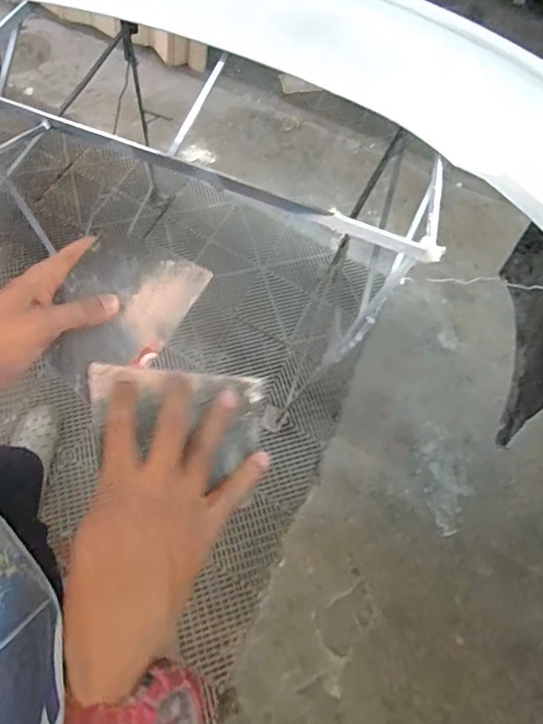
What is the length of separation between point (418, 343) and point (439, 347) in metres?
0.068

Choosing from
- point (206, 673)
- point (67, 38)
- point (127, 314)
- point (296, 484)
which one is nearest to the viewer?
point (127, 314)

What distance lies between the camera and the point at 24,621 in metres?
0.405

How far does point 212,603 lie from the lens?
4.481 ft

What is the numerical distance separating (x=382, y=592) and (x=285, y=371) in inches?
22.77

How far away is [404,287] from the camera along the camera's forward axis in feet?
5.455

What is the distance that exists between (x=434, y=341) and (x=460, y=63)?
105.7 centimetres

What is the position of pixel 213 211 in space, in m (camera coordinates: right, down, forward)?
(-0.208, -0.550, 1.643)

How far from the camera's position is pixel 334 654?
1413mm

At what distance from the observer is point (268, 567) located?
1.412 meters

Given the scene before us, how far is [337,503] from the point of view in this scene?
1478 mm

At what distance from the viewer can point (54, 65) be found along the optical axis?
5.433ft

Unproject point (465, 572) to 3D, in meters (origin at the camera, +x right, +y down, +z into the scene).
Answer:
(0.466, 0.479, 1.517)

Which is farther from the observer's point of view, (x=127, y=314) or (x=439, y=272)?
(x=439, y=272)

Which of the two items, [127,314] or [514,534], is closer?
[127,314]

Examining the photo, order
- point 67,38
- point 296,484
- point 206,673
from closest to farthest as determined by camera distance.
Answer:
point 206,673 → point 296,484 → point 67,38

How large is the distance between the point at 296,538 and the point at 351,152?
1.286 m

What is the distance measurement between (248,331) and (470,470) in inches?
28.15

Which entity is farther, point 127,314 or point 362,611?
point 362,611

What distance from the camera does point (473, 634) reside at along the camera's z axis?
4.831 ft

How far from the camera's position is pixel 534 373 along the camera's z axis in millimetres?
1180

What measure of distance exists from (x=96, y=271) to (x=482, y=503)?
4.691 feet

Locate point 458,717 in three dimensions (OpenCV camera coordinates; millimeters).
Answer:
(391, 739, 1424)
